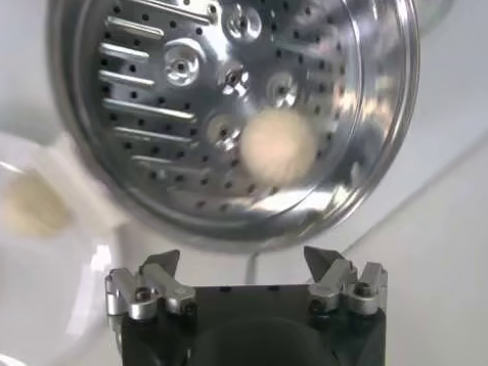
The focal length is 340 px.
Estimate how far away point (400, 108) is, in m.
0.29
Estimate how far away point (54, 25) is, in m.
0.22
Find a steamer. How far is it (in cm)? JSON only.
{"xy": [232, 112], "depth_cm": 32.6}
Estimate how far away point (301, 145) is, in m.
0.31
